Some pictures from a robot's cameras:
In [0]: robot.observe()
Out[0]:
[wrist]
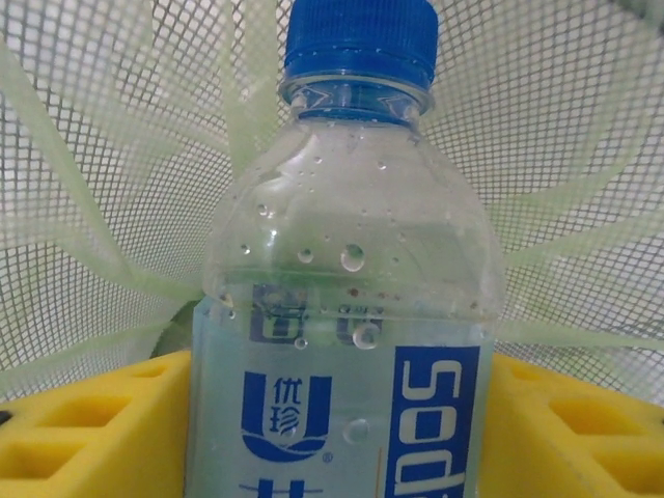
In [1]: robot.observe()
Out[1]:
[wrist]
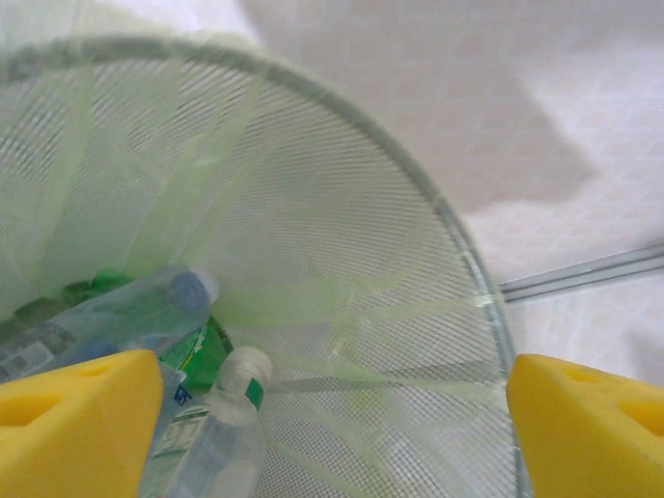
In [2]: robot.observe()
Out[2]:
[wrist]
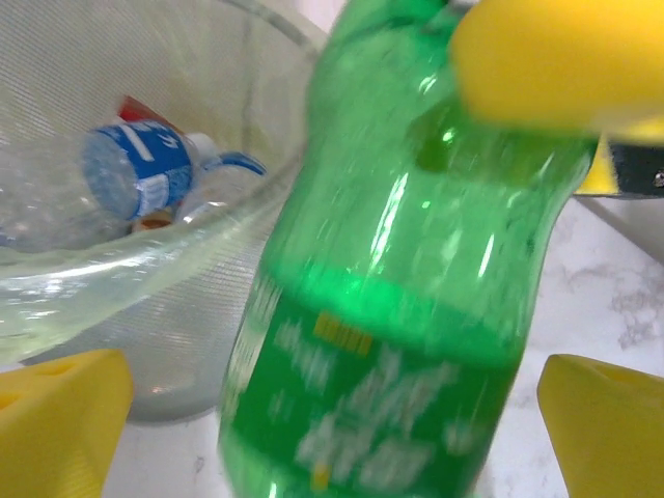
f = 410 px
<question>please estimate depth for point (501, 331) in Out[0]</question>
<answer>22.9cm</answer>
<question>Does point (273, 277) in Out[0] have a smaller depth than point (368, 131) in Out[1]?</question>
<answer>yep</answer>
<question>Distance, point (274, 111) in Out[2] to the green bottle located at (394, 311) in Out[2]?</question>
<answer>26.5cm</answer>
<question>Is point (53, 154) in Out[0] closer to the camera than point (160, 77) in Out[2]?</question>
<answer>yep</answer>
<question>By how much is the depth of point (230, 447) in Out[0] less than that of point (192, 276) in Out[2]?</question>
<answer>11.8cm</answer>
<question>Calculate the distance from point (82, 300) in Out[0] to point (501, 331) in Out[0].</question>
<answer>20.8cm</answer>
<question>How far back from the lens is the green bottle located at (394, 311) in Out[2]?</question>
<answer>6.7cm</answer>
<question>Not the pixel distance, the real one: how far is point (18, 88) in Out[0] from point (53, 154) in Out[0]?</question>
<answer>2.1cm</answer>
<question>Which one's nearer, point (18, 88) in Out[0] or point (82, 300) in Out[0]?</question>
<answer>point (18, 88) in Out[0]</answer>
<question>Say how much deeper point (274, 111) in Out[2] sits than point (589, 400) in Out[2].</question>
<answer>22.5cm</answer>
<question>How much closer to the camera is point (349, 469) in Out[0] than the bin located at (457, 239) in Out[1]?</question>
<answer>15.0cm</answer>
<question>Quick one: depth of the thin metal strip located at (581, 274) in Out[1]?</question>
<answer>70.5cm</answer>
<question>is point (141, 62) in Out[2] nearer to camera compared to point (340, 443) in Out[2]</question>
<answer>nope</answer>
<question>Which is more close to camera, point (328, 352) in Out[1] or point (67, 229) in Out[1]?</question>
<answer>point (67, 229) in Out[1]</answer>
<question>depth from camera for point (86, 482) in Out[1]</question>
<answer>6.9cm</answer>
